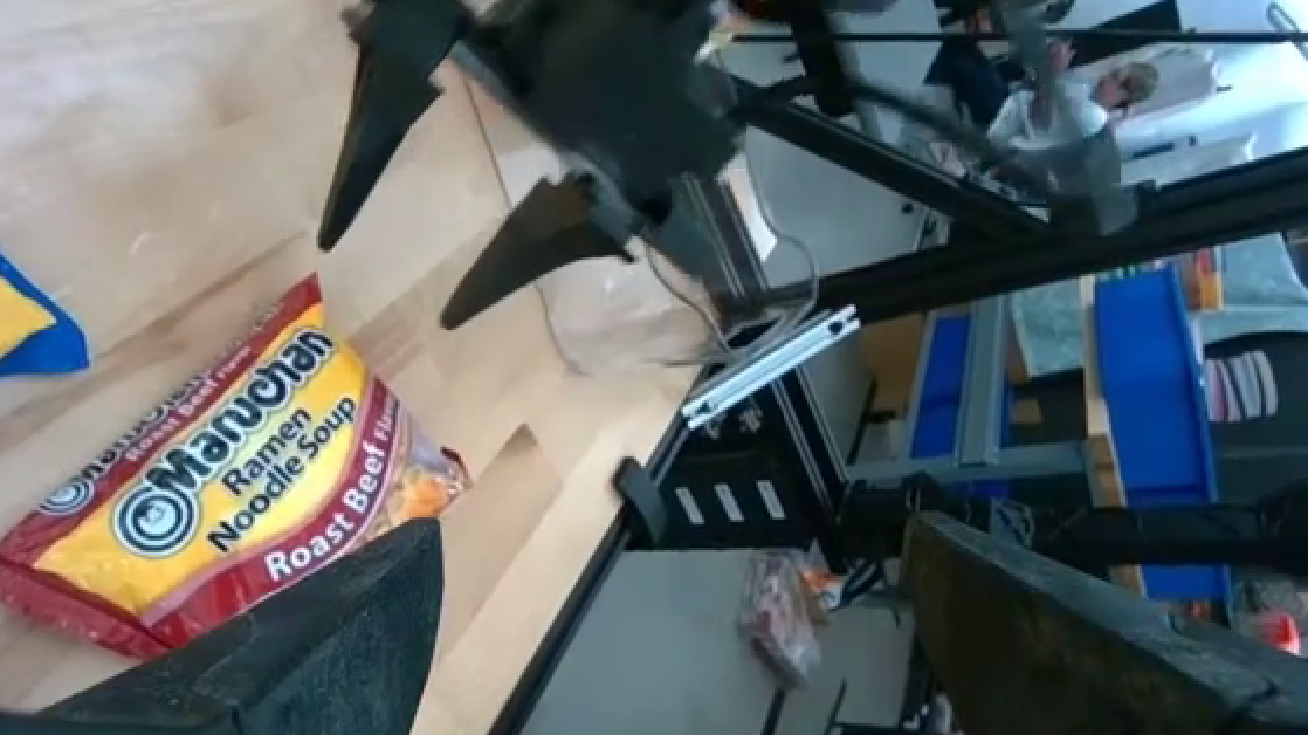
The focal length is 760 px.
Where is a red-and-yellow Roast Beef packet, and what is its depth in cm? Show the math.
Position in the image: (200, 499)
Endpoints: (85, 637), (385, 383)
Apparent span = √((385 - 85)² + (637 - 383)²) = 393 px
Physical span ≈ 12.7 cm
Distance from the camera = focal length × physical span / apparent span = 760 × 12.7 / 393 = 24.6 cm
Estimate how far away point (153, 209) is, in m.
0.269
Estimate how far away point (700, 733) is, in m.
2.020
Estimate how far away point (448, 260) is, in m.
0.382
